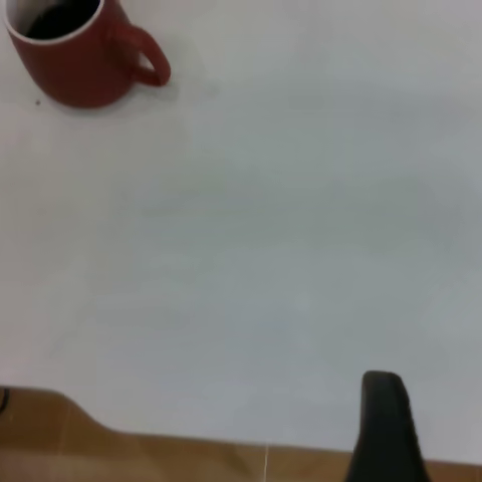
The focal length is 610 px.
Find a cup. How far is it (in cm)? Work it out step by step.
Pixel: (73, 65)
Edges: (18, 54), (164, 54)
Apparent span = 164 − 18 = 146 px
Physical span ≈ 11.3 cm
Depth = focal length × physical span ÷ apparent span = 610 × 11.3 ÷ 146 = 47.2 cm
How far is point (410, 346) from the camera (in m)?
0.45
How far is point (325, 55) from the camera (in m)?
0.55
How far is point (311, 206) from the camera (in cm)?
49.9
